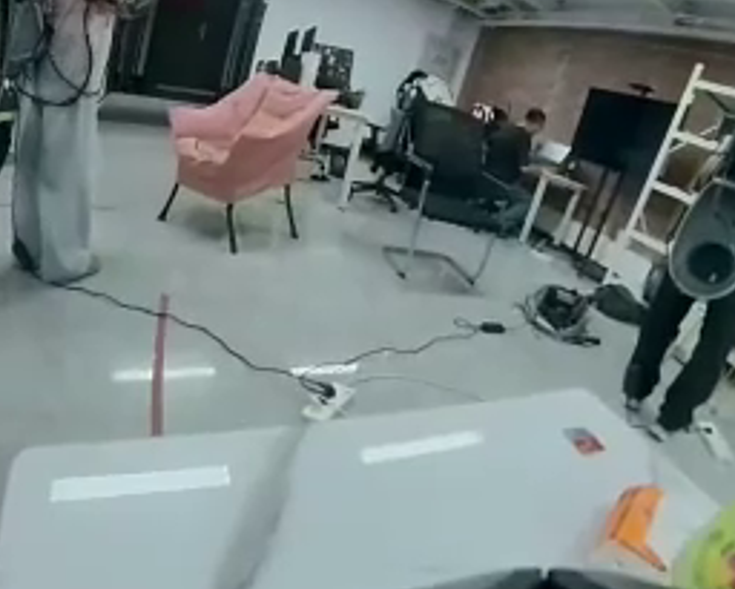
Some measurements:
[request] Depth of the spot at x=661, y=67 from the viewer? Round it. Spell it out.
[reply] three hundred twenty-nine centimetres
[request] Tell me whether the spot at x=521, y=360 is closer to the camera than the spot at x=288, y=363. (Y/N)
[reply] N
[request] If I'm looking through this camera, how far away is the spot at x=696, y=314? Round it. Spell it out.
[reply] two hundred thirteen centimetres
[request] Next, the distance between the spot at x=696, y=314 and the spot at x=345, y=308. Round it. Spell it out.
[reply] two hundred eight centimetres
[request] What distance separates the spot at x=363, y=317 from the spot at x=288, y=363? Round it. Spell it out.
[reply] fifty centimetres
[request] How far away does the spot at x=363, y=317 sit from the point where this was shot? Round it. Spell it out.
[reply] one hundred ninety-four centimetres
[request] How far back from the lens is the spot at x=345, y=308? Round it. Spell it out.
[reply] one hundred ninety-eight centimetres
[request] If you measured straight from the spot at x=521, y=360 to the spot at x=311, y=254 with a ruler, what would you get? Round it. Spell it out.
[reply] one hundred twenty-nine centimetres
